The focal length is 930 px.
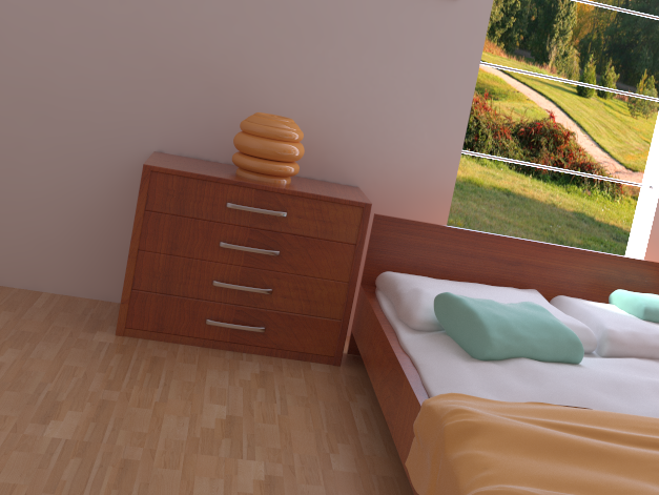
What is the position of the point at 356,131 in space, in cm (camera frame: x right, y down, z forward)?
(11, -46, 372)

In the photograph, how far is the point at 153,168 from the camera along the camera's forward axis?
10.7ft

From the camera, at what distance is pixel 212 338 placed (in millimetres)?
3426

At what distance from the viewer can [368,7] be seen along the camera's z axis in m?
3.62

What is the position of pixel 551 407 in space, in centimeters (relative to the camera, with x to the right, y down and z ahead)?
(57, 41, 239)

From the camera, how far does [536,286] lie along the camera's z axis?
366 cm

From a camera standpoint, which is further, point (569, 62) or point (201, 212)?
point (569, 62)

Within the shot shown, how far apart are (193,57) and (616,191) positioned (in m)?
3.39

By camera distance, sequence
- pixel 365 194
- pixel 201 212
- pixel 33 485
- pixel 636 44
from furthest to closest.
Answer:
1. pixel 636 44
2. pixel 365 194
3. pixel 201 212
4. pixel 33 485

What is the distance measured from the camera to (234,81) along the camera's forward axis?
3640 mm

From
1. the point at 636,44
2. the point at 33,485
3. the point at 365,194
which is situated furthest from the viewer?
the point at 636,44

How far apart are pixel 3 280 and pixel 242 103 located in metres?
1.14

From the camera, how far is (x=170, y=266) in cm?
336

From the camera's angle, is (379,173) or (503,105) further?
(503,105)

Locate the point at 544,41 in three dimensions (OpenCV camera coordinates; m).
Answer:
(1.37, -1.31, 5.80)

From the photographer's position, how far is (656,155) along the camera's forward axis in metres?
3.97

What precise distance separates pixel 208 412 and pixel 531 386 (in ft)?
3.15

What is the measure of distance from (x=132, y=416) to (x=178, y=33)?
1.56m

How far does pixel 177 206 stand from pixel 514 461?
171cm

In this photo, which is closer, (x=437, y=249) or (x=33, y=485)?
(x=33, y=485)

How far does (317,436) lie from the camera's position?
281 cm

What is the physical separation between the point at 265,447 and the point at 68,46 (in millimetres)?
1778

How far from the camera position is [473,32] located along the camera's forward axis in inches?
145
